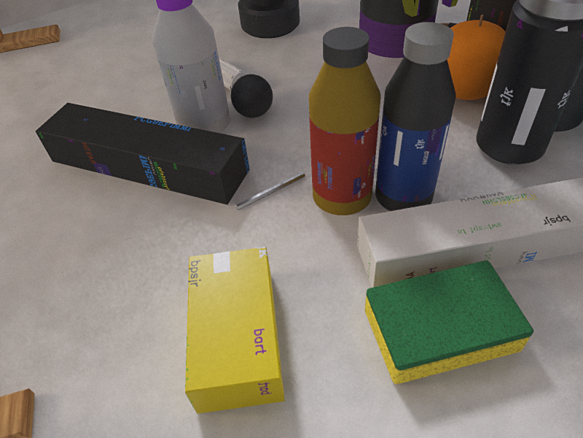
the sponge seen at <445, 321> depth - 301 millimeters
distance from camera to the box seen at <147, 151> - 413 millimeters
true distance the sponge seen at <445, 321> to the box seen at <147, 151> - 275 millimeters
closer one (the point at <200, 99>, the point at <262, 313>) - the point at <262, 313>
